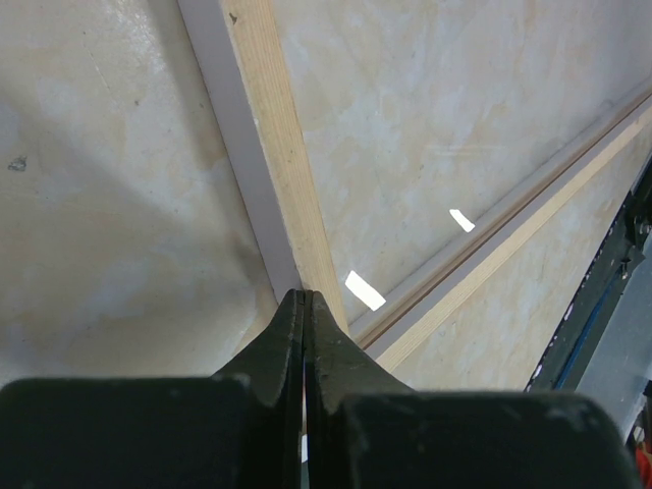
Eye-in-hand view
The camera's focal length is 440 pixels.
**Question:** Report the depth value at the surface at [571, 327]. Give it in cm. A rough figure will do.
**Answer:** 43 cm

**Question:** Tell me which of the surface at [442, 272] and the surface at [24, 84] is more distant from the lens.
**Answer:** The surface at [442, 272]

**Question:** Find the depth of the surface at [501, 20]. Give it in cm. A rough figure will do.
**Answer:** 22 cm

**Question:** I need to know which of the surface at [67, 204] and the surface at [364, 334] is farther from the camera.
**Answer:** The surface at [364, 334]

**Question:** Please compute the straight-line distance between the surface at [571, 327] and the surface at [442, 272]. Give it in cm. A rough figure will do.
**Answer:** 26 cm

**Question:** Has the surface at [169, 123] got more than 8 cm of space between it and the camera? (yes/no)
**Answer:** Yes

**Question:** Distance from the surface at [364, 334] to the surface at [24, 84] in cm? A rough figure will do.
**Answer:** 16 cm

